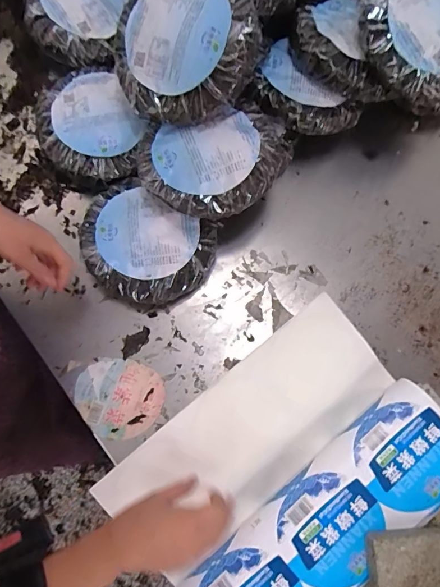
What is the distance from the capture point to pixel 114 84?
637mm

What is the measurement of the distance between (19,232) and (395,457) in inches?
21.47

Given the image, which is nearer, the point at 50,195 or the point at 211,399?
the point at 211,399

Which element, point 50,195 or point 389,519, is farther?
point 50,195

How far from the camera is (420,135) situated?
0.703 meters

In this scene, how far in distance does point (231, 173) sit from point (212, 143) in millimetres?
51

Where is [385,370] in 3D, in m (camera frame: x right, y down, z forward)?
(0.251, 0.117, 0.564)

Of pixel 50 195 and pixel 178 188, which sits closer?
pixel 178 188

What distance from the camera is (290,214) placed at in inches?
25.60

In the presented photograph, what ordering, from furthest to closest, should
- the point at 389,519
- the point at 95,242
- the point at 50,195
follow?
the point at 50,195
the point at 95,242
the point at 389,519

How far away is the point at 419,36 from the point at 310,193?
250 millimetres

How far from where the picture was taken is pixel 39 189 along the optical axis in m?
0.651

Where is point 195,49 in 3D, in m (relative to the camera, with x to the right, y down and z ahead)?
(-0.032, -0.316, 0.530)

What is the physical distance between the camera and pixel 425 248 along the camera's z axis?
0.630m

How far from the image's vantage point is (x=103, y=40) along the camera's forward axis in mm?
673

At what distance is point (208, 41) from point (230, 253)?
280 millimetres

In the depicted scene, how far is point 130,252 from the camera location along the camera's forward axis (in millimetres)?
572

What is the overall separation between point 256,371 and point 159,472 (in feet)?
0.654

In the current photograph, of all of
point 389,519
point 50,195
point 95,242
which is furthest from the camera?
point 50,195

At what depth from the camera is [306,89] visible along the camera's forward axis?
2.033ft

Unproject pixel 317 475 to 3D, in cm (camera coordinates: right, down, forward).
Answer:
(12.9, 24.1, 48.4)

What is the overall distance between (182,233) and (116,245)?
9.9 centimetres

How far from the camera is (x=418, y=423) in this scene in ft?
1.617
